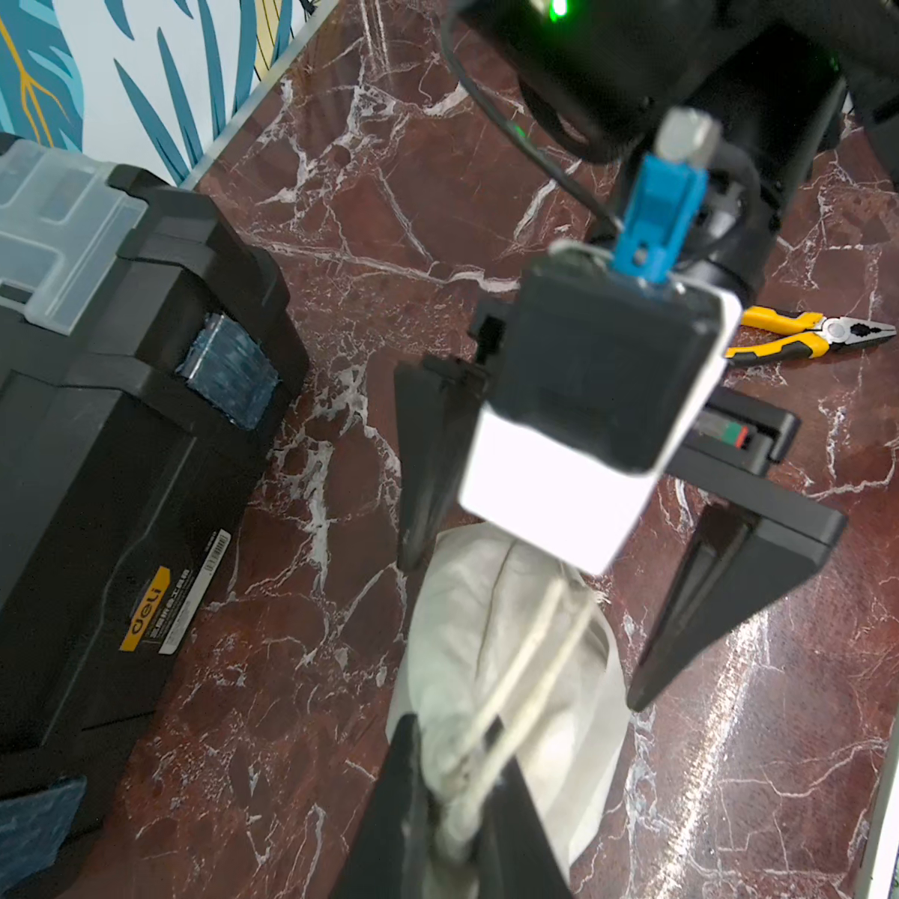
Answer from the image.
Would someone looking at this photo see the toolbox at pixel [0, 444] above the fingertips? Yes.
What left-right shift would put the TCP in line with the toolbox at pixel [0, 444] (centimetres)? Approximately 20.9 cm left.
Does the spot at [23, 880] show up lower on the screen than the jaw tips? Yes.
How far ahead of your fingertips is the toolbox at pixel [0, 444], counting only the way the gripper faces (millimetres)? Approximately 149 mm.
